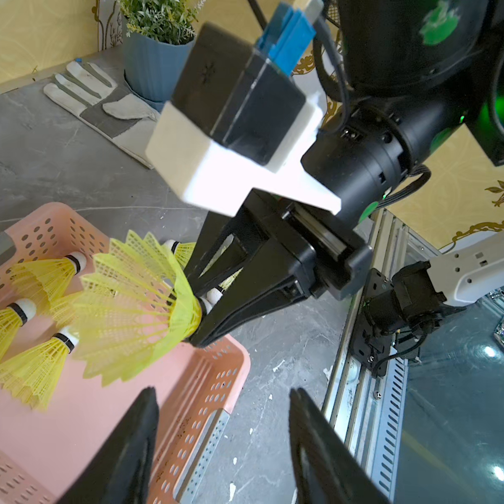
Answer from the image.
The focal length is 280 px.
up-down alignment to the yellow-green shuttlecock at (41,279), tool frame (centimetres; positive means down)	8.4
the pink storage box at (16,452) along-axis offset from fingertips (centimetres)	9.9
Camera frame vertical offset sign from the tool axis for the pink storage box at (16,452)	down
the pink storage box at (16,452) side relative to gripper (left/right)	left
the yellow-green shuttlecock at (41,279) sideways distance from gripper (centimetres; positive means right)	-19.5
